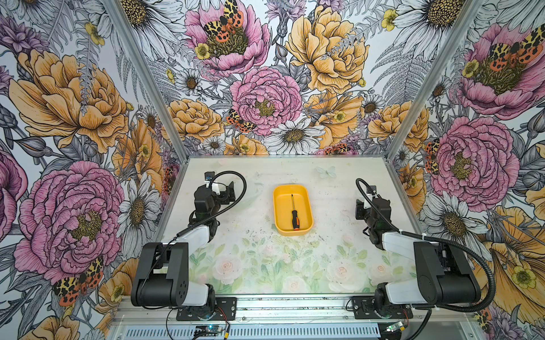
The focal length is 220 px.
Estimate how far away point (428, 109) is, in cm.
96.3
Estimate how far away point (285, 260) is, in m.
0.870
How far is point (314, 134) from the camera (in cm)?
116.5
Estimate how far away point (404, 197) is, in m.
1.112
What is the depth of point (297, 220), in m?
0.950
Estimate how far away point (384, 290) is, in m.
0.667
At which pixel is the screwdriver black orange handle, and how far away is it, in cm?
(295, 224), 93.0 cm
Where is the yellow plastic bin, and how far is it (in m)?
(284, 204), 1.044 m
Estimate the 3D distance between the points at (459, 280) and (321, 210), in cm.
59.0
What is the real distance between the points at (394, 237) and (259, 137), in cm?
80.9
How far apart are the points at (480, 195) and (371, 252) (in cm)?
42.0
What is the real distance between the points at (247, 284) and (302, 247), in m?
0.261
